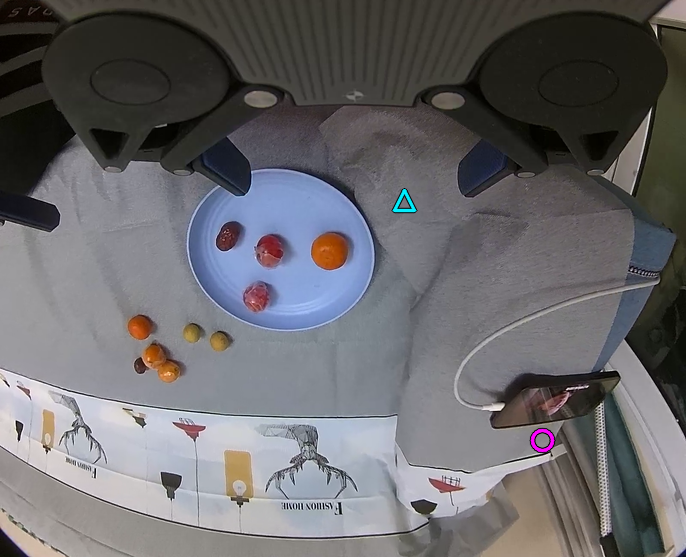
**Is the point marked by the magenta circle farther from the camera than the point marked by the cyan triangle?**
yes

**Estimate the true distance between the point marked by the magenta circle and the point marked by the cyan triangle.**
38.0 centimeters

